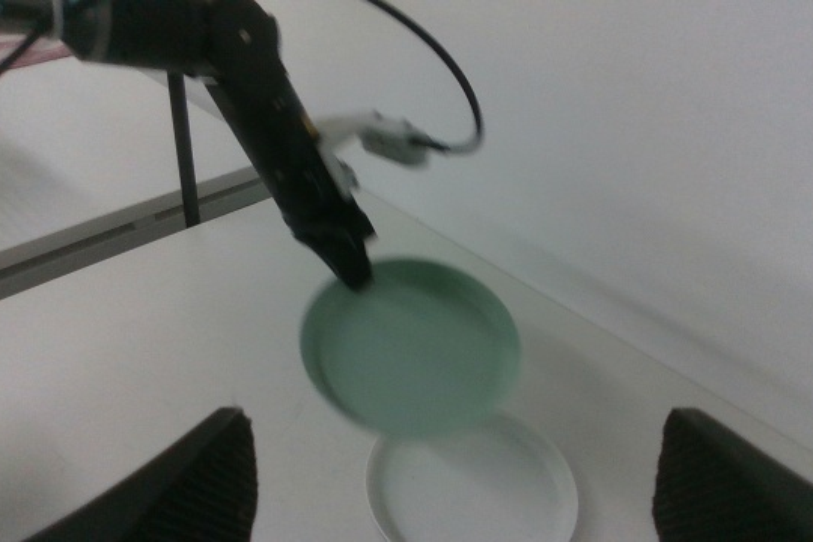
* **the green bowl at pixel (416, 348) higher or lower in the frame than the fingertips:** higher
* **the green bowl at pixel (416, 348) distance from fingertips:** 45.0 cm
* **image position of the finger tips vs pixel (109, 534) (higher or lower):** higher
